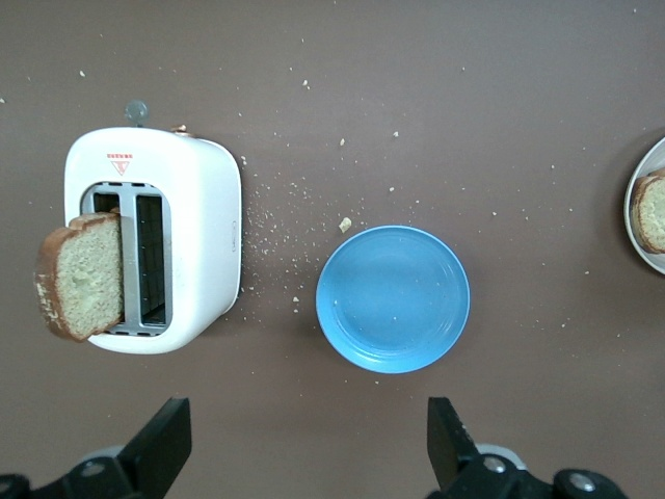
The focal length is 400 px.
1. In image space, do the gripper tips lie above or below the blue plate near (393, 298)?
below
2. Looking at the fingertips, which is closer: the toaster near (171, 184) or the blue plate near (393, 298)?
toaster
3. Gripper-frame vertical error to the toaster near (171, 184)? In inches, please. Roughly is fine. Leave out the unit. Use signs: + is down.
-4
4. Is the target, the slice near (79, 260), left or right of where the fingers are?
left
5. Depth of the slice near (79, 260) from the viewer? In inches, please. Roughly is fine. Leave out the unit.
13
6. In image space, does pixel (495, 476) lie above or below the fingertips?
below
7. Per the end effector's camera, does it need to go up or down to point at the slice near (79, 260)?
up
